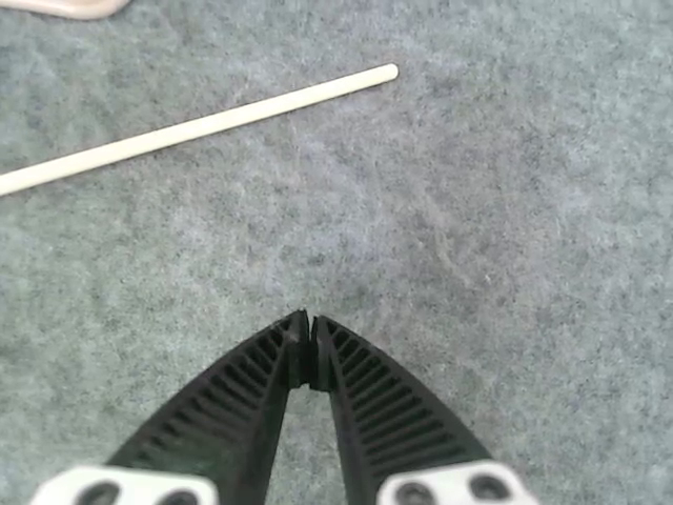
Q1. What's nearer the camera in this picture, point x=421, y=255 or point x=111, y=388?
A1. point x=111, y=388

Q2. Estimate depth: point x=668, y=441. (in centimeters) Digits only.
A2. 17.9

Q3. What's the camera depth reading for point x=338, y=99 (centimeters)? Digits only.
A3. 17.4

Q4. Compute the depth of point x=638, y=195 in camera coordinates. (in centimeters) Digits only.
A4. 19.3

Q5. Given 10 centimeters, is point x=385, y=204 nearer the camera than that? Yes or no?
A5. no

